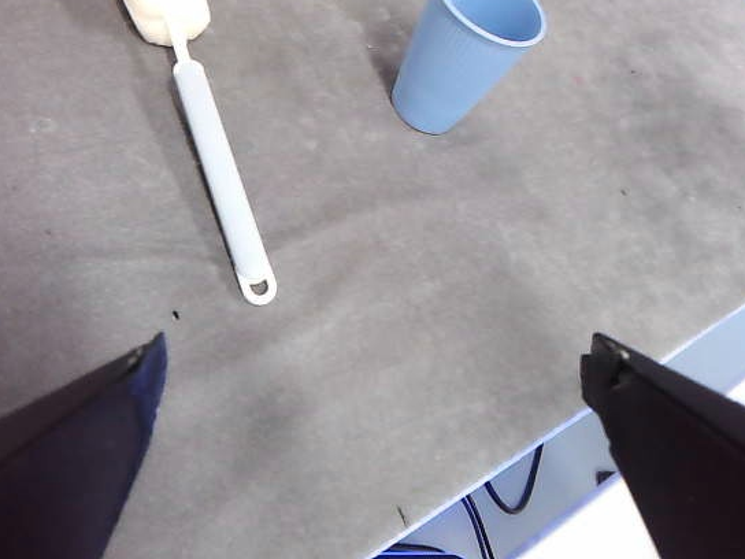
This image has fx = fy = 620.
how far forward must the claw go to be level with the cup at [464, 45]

30.3 centimeters

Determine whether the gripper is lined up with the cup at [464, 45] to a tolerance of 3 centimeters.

No

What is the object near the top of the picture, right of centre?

It is a light blue cup standing upright.

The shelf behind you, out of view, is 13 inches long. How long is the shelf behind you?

13 inches

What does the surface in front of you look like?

It is a flat, mottled grey surface with a few small dark specks on it.

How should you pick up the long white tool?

Grip it around its handle.

